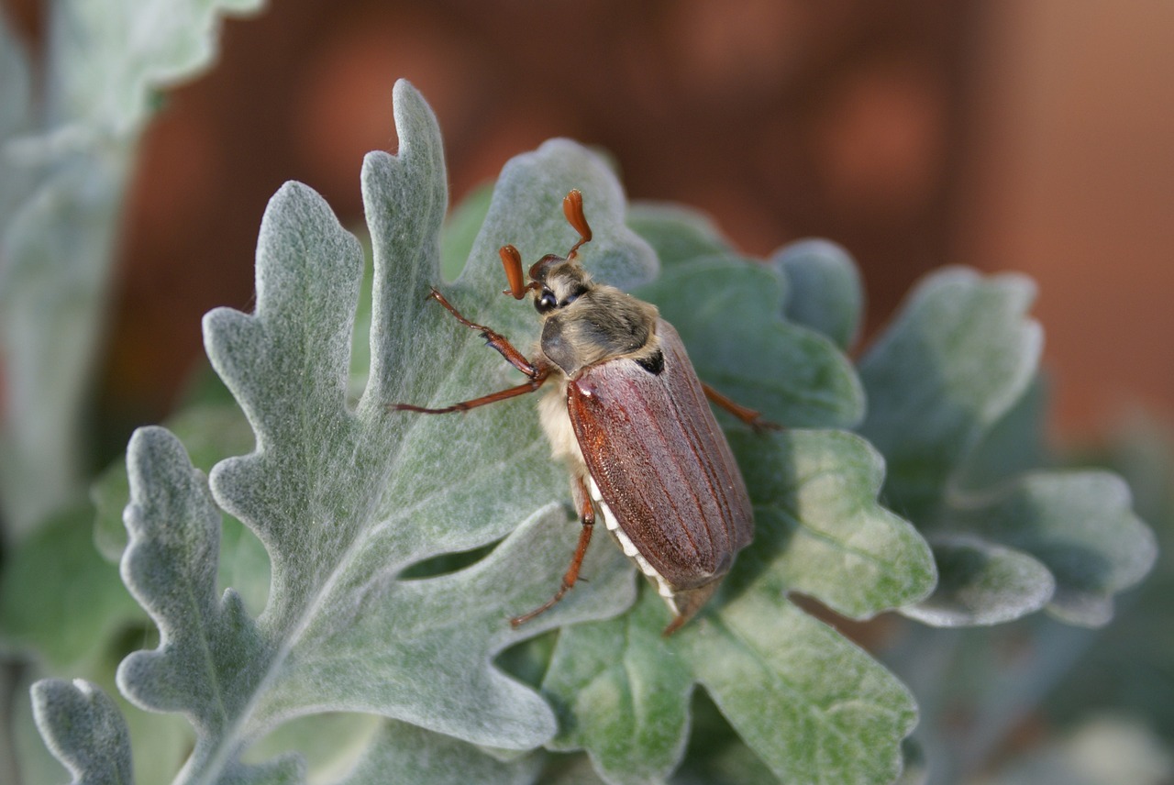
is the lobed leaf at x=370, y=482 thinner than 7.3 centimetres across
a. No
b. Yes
b
